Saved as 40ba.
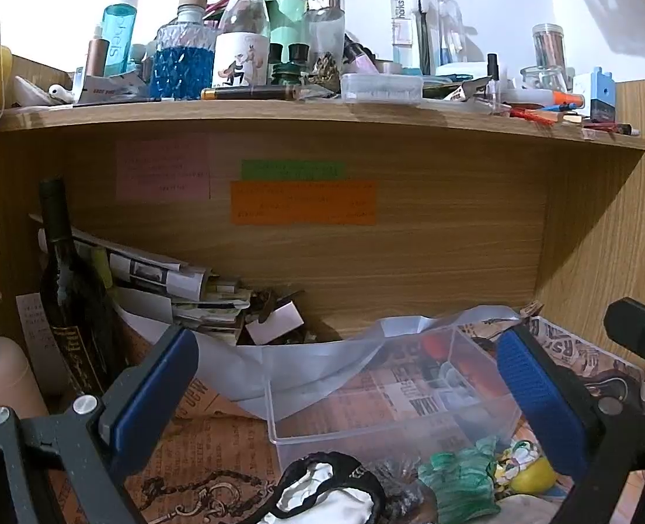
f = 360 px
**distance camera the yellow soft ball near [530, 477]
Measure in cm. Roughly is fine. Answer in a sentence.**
The yellow soft ball near [530, 477] has a depth from the camera of 23 cm.

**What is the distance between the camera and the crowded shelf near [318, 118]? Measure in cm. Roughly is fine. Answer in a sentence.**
The depth of the crowded shelf near [318, 118] is 26 cm.

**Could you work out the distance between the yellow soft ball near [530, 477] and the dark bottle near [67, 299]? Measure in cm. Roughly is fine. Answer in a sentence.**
The actual distance between the yellow soft ball near [530, 477] and the dark bottle near [67, 299] is close to 44 cm.

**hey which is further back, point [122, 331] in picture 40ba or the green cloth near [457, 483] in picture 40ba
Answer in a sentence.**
Ranking point [122, 331] in picture 40ba and the green cloth near [457, 483] in picture 40ba by depth, the farther comes out as point [122, 331] in picture 40ba.

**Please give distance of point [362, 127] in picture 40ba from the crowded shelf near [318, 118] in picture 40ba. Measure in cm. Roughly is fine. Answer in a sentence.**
The vector from point [362, 127] in picture 40ba to the crowded shelf near [318, 118] in picture 40ba has a length of 8 cm.

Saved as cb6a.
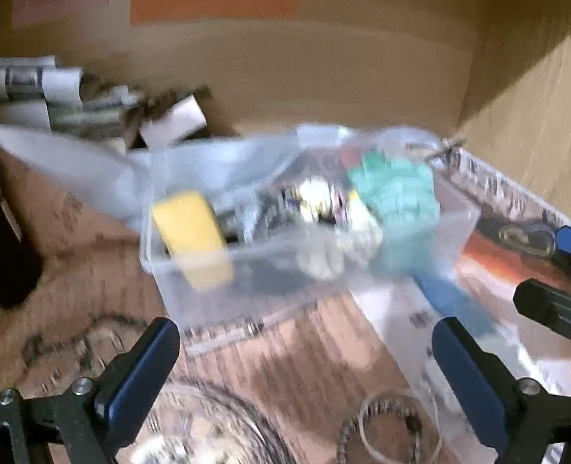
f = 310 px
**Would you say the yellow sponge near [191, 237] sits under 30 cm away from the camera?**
yep

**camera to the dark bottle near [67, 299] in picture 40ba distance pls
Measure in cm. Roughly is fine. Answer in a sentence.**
The z-distance from the camera to the dark bottle near [67, 299] in picture 40ba is 26 cm.

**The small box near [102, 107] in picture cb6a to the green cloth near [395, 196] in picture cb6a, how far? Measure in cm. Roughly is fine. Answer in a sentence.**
Between the small box near [102, 107] in picture cb6a and the green cloth near [395, 196] in picture cb6a, the distance is 28 cm.

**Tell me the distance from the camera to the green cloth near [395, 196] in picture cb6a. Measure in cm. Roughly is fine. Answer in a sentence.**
Seen from the camera, the green cloth near [395, 196] in picture cb6a lies at a depth of 24 cm.

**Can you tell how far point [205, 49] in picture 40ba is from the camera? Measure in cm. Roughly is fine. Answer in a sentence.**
Relative to the camera, point [205, 49] in picture 40ba sits at a depth of 27 cm.

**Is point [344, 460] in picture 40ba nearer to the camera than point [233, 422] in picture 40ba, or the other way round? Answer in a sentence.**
Looking at point [233, 422] in picture 40ba and point [344, 460] in picture 40ba, what sits nearer the lens is point [344, 460] in picture 40ba.

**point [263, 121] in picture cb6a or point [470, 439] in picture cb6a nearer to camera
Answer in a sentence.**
Comparing how far point [263, 121] in picture cb6a and point [470, 439] in picture cb6a are from the camera, the nearer is point [470, 439] in picture cb6a.

